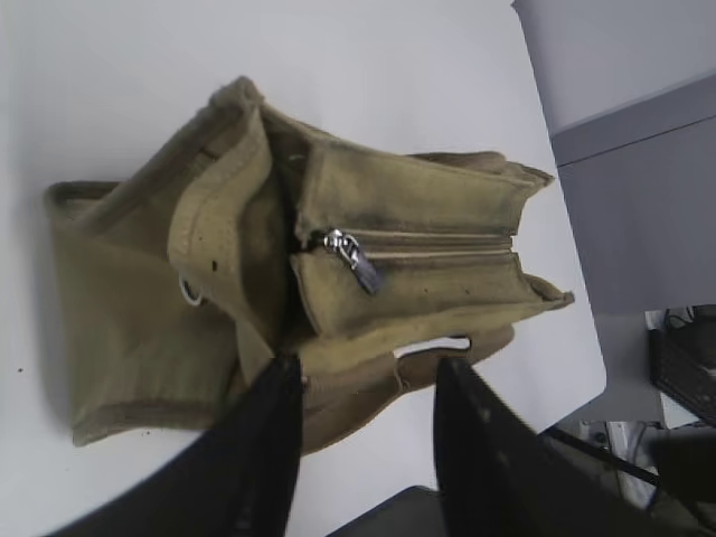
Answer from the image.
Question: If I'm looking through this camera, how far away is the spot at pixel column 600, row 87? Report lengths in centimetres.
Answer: Roughly 76.0cm

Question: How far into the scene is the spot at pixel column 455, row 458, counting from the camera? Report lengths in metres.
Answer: Roughly 0.100m

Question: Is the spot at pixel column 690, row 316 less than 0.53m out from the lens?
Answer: No

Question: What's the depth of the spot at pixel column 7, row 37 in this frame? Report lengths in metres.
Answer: Roughly 0.319m

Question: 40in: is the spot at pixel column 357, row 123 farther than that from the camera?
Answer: No

